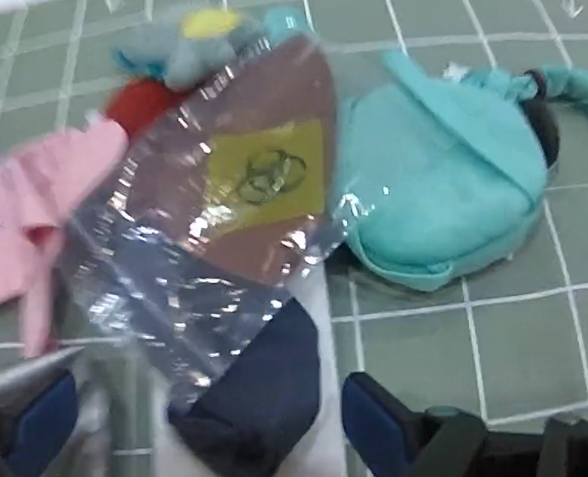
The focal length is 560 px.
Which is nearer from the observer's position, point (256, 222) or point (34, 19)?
point (256, 222)

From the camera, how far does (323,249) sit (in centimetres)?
20.7

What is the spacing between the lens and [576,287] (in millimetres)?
228

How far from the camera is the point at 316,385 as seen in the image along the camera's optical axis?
20.4 centimetres

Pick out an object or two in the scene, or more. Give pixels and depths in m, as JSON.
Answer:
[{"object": "teal cloth bag", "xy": [440, 184], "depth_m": 0.221}, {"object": "blue sock", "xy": [258, 405], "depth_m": 0.187}]

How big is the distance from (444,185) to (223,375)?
0.365 ft

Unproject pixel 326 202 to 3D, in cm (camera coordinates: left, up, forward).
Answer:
(-1.2, 1.3, 20.8)

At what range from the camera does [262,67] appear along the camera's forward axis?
245 mm

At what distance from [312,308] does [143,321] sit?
0.069 metres

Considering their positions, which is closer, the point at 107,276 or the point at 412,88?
the point at 107,276

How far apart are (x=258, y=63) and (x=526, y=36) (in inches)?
6.27

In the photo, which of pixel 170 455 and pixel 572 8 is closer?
pixel 170 455

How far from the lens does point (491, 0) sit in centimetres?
30.5

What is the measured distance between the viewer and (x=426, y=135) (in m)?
0.231

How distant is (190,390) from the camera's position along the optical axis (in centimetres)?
18.7

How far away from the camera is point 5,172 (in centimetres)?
27.9

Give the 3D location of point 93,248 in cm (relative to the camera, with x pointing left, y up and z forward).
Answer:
(7.7, -0.4, 21.1)

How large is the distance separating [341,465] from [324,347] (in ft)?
0.156
